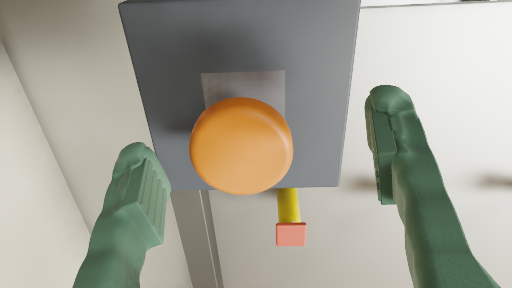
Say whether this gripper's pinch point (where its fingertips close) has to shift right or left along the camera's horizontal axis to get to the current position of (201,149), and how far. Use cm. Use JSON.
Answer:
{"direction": "left", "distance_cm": 2.6}

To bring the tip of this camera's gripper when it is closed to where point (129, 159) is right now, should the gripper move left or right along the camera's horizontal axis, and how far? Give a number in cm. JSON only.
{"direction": "left", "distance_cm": 5.2}

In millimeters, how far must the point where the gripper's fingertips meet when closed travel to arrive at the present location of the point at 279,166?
16

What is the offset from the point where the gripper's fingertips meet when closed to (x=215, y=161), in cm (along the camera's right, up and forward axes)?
(-2.0, -0.8, 0.7)

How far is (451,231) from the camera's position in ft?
0.220

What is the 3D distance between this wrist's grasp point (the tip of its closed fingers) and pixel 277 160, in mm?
12

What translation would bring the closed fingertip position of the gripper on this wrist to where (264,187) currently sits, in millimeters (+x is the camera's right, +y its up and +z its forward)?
(3, -20, 14)

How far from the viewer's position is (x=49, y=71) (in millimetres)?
266

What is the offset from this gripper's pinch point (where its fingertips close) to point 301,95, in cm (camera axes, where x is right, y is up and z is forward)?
(2.4, 2.8, 4.2)

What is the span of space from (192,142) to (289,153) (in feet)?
0.142

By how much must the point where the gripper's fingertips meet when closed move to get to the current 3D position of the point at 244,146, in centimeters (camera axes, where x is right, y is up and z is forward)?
(-0.7, -0.1, 0.2)

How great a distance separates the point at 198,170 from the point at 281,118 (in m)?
0.045

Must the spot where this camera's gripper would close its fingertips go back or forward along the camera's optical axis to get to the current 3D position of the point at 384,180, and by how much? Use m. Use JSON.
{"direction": "back", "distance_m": 0.038}

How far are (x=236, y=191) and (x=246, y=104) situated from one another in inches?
1.74

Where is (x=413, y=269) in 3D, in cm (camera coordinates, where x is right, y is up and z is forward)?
(3.5, -2.8, 7.0)

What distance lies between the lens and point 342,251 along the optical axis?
366 millimetres

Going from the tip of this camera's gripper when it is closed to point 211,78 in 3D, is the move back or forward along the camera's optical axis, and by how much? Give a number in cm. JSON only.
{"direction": "forward", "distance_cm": 3.7}

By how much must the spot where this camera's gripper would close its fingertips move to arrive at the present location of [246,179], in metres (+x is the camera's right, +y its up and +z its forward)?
(-0.006, -0.016, 0.012)

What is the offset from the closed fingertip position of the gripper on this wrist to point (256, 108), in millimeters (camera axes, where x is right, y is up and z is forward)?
(-1, 15, -4)

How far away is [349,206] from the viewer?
32.9 centimetres
